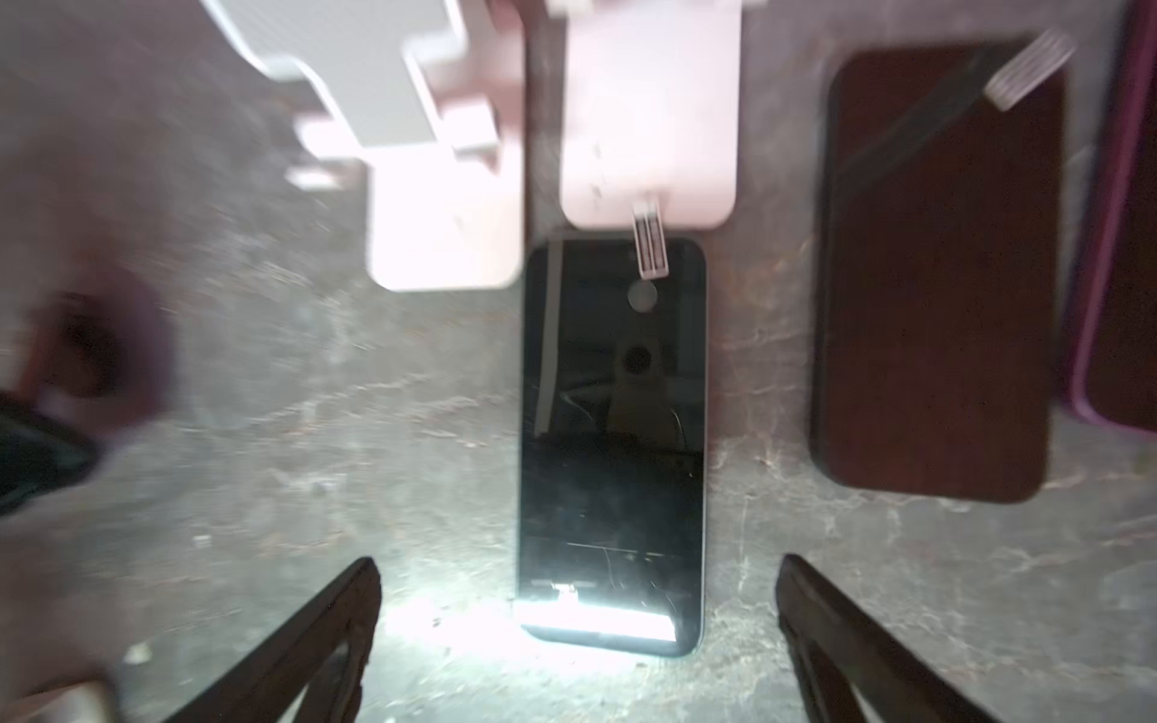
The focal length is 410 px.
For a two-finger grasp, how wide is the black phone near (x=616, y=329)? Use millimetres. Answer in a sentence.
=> A gripper closing on the black phone near (x=616, y=329) needs an opening of about 69 mm.
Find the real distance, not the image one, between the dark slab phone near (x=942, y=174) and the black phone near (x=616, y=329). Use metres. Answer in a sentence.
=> The distance separating the dark slab phone near (x=942, y=174) and the black phone near (x=616, y=329) is roughly 0.123 m.
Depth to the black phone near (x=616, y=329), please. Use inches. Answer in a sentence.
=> The black phone near (x=616, y=329) has a depth from the camera of 6.1 in.
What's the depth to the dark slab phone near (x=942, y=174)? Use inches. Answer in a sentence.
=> Relative to the camera, the dark slab phone near (x=942, y=174) sits at a depth of 5.6 in.
